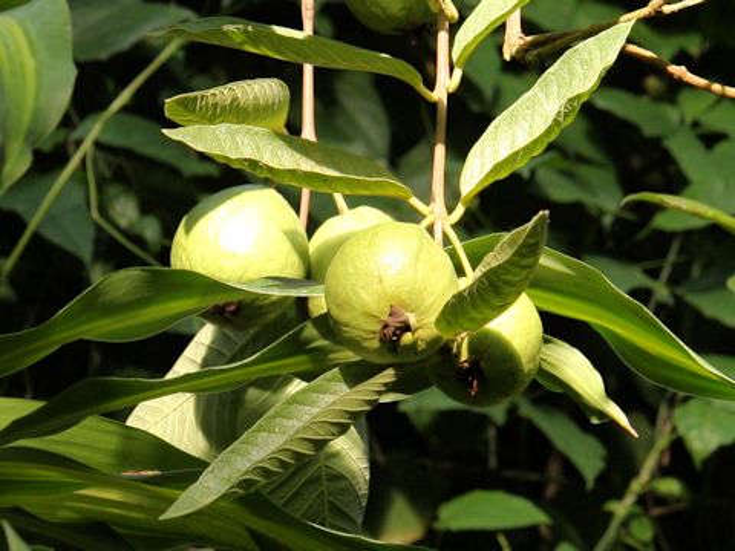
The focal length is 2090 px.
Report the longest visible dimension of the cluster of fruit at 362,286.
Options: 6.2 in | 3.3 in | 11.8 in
6.2 in
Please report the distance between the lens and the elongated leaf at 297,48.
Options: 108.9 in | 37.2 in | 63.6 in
37.2 in
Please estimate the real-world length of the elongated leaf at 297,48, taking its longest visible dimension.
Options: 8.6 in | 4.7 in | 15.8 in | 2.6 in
4.7 in
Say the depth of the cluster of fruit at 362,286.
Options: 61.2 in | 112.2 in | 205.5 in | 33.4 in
33.4 in
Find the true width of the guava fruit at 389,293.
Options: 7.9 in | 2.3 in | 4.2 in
2.3 in
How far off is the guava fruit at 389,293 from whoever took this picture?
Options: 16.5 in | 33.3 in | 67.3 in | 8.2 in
33.3 in
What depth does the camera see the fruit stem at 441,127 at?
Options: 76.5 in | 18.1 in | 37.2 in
37.2 in
